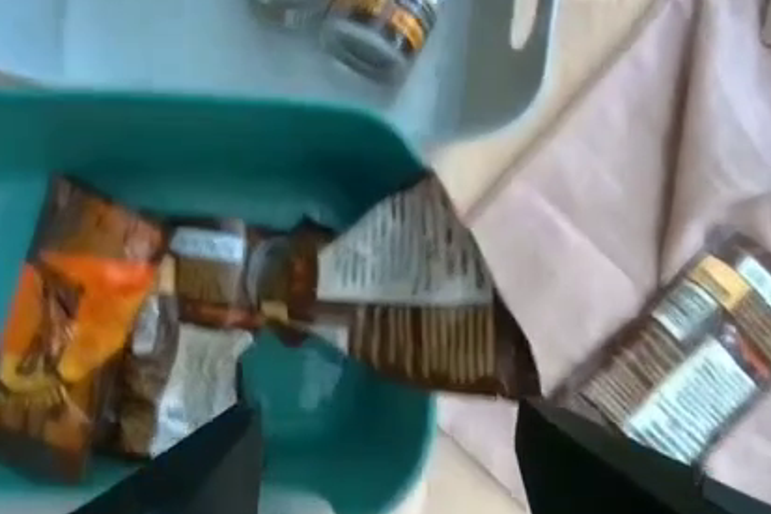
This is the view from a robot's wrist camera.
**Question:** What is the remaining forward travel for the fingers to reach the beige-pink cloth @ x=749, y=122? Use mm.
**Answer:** About 195 millimetres.

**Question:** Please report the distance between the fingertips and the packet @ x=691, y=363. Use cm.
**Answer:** About 24.2 centimetres.

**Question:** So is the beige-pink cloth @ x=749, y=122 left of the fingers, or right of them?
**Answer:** Right.

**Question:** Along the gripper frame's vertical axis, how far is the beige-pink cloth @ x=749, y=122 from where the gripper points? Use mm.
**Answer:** 45 millimetres up.

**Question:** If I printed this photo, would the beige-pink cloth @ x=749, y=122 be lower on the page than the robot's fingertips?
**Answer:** No.

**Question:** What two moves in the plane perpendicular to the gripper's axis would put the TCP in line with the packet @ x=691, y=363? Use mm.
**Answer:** 162 millimetres right and 64 millimetres down.

